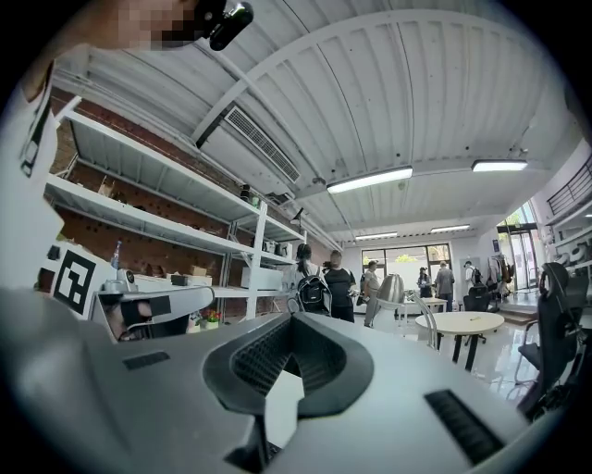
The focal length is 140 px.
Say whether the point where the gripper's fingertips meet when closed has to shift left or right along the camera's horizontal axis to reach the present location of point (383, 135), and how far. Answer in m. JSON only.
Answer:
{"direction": "right", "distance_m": 1.131}

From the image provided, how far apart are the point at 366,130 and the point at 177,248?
2567 millimetres

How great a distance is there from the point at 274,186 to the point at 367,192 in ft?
5.90

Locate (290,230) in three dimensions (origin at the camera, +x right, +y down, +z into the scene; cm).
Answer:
(-4.8, -16.4, 194.0)

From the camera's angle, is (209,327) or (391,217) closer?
(209,327)

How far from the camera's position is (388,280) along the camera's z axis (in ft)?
0.86

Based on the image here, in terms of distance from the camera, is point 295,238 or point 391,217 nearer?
point 295,238

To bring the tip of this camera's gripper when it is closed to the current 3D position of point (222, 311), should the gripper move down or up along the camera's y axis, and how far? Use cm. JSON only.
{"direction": "down", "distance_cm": 80.3}

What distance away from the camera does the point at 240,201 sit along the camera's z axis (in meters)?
1.26

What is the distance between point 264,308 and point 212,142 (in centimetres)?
249.7

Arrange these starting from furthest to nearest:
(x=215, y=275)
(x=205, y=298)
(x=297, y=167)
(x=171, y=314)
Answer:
(x=297, y=167)
(x=215, y=275)
(x=205, y=298)
(x=171, y=314)

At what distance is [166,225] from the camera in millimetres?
715

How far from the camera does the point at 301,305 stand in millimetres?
1342

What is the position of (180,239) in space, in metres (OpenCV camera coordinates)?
(-1.016, -0.024, 1.059)

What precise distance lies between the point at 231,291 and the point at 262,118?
1.90 meters

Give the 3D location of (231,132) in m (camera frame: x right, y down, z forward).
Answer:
(-0.698, -1.217, 1.259)

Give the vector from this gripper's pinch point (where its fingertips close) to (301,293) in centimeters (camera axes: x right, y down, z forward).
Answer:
(7.6, 46.6, 127.1)

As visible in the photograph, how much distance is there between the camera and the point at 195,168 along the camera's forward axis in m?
1.45

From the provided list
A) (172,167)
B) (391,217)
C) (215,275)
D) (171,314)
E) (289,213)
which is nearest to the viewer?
(171,314)

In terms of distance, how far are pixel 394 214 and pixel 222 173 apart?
3.83m

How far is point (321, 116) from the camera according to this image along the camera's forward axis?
1270mm

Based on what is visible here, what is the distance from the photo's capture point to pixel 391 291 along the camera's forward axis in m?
0.24

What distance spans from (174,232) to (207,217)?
78.8 cm

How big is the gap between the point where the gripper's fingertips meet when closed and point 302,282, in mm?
1318

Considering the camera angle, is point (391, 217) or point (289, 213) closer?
point (289, 213)

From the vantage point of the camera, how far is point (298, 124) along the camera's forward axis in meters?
1.40

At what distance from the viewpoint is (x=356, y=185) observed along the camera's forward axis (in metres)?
1.80
